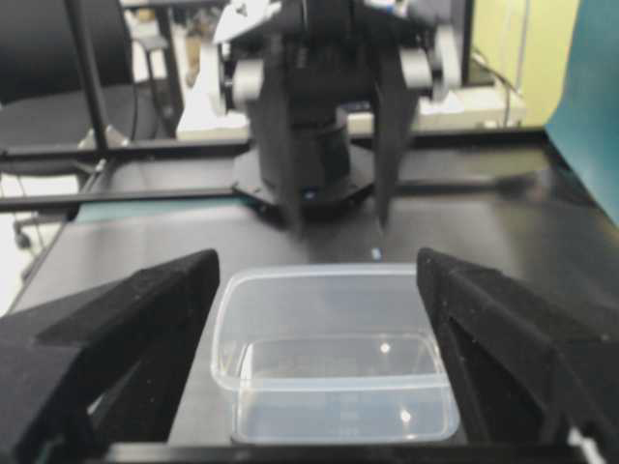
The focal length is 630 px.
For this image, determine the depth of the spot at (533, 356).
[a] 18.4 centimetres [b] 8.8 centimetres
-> b
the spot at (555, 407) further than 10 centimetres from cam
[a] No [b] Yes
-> a
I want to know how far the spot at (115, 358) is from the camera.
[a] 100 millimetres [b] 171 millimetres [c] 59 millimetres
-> a
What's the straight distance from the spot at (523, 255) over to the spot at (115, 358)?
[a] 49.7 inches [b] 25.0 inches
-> b
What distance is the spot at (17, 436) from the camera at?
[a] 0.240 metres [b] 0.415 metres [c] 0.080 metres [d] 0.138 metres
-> c
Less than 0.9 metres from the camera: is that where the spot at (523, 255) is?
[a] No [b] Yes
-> b
